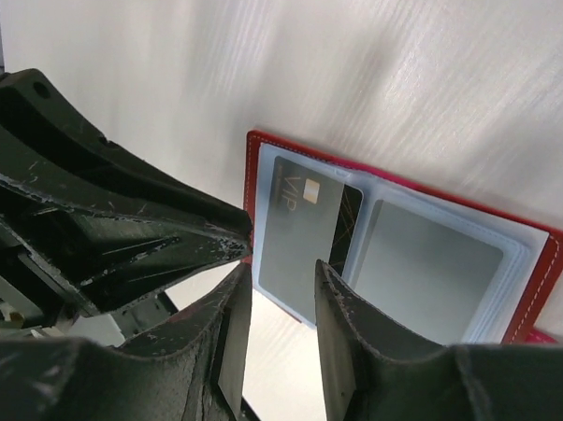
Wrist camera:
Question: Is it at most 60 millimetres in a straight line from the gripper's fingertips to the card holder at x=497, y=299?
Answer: no

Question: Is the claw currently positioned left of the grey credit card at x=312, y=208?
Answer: yes

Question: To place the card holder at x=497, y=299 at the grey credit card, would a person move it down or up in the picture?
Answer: up

